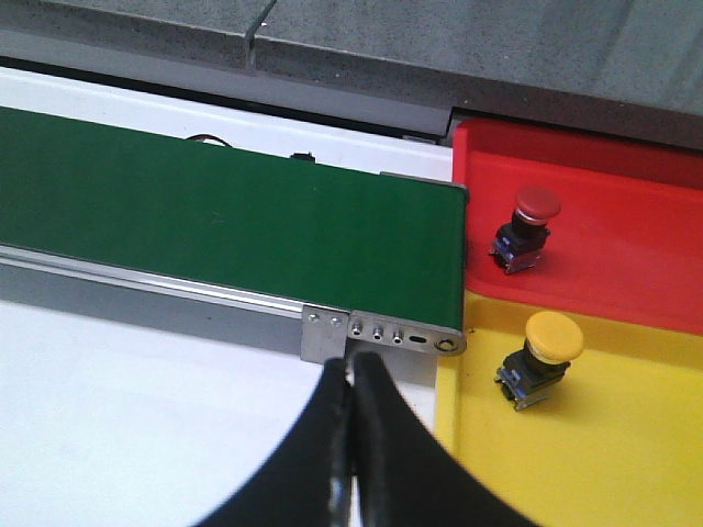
- sideways offset the yellow tray at (x=606, y=452) vs gripper
(Unit: cm) Answer in a sentence.
- The TCP must translate sideways to align with the yellow tray at (x=606, y=452), by 17.8 cm right.
- how far is the yellow tray at (x=606, y=452) off the gripper line vertically in the hand cam
(Unit: cm) Answer in a sentence.
- In the wrist view, the vertical jog that puts the tool tip in line with the yellow tray at (x=606, y=452) is 19.7 cm down.
- In 3D, how far are the fingertips from the yellow button at (x=555, y=337), in cm? Answer in a sentence.
- The gap from the gripper tips to the yellow button at (x=555, y=337) is around 27.4 cm.
- How much farther forward along the approach axis is the red button at (x=535, y=202) than the fingertips, in cm? Answer in a sentence.
- Depth-wise, along the approach, the red button at (x=535, y=202) lies in front of the fingers by 33.3 cm.
- 9 cm forward along the gripper axis — would that still leave it short of the yellow tray at (x=606, y=452)?
- yes
- Looking at the image, does the red button at (x=535, y=202) sit to the right of the end effector?
- yes
